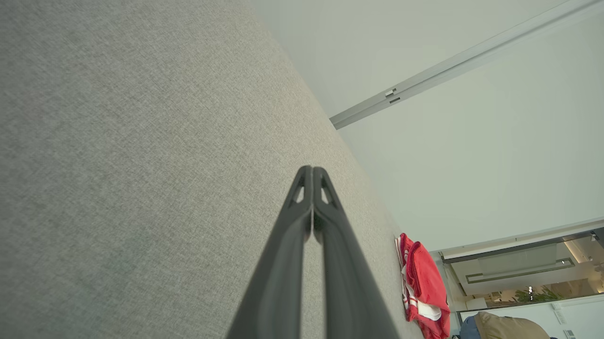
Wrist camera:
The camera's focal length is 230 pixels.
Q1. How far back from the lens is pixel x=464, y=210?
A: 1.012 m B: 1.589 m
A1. A

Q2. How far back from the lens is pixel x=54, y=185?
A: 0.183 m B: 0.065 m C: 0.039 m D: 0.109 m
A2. D

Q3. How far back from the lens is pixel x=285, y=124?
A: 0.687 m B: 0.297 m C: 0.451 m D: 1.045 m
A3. B

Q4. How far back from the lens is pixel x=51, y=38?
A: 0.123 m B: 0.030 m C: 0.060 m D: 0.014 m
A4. A

